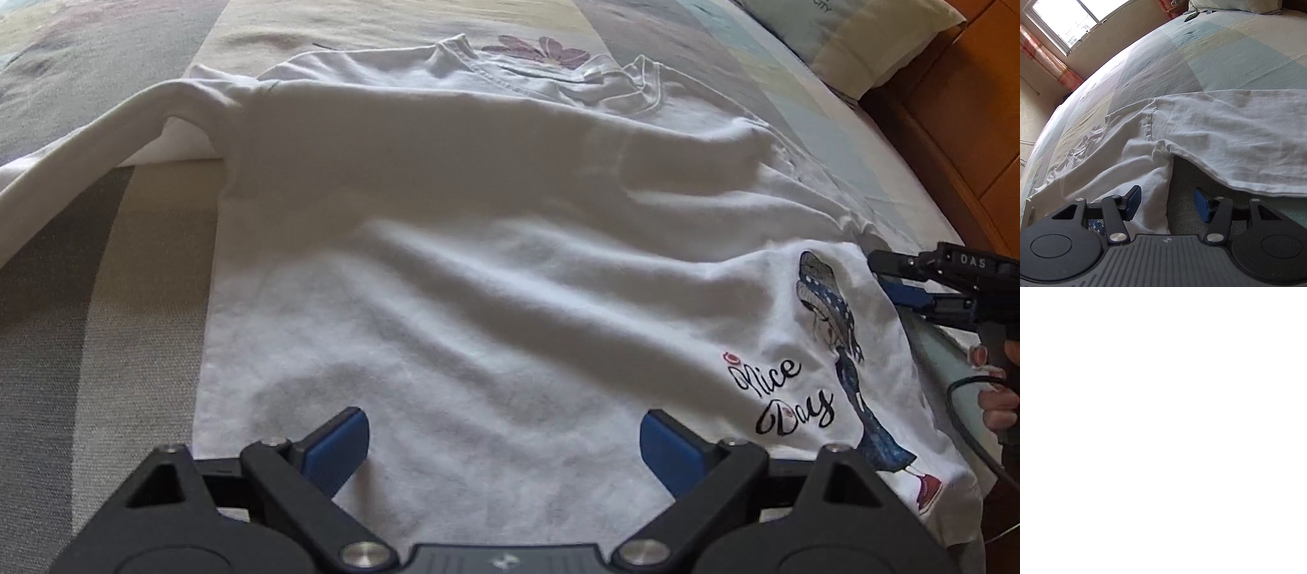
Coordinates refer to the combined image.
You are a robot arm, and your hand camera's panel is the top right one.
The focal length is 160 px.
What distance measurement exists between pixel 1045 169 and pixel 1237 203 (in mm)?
669

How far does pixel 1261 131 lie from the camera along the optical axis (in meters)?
0.153

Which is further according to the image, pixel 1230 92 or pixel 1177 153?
pixel 1230 92

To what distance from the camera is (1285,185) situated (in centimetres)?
11.0

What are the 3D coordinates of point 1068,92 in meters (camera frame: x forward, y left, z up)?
(2.328, 1.574, 0.872)

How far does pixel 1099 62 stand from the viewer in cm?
215.1

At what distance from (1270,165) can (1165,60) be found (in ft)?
1.357

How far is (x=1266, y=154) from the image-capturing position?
13.7 cm

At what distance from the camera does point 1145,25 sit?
1845mm

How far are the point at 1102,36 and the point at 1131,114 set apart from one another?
232.1 centimetres

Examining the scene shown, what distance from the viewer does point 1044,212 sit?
32.9 centimetres

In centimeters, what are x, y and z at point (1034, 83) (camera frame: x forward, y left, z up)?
(191.9, 208.0, 100.7)

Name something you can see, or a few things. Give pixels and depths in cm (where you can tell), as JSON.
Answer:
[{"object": "shirt", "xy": [1239, 137], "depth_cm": 16.7}, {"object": "window", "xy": [1062, 20]}]

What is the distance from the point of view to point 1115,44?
200.5cm

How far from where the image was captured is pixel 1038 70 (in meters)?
1.920

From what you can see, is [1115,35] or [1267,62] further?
[1115,35]

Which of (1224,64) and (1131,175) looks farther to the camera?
(1224,64)
